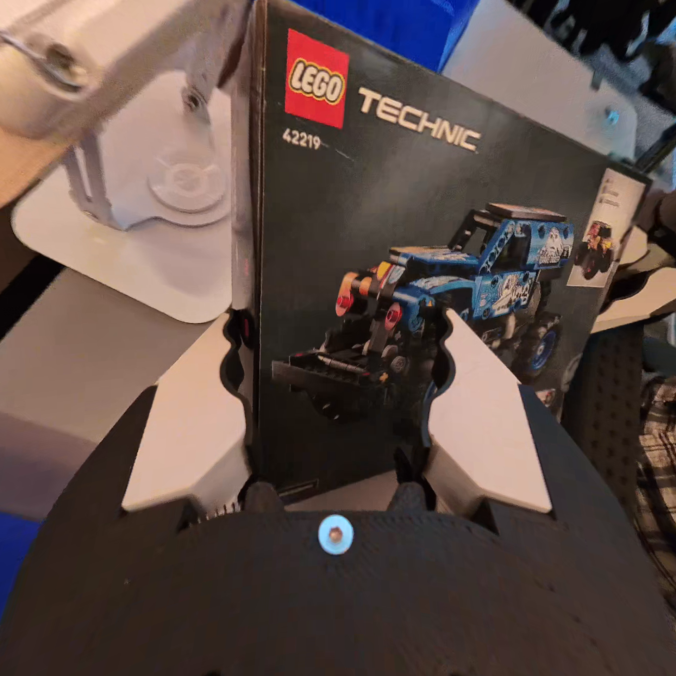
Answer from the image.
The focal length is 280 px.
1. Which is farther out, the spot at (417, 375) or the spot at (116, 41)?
The spot at (417, 375) is the farther one.
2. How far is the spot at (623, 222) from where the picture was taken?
Estimated at 191 millimeters.
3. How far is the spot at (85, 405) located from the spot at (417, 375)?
approx 232 millimeters
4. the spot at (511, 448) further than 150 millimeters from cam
nope
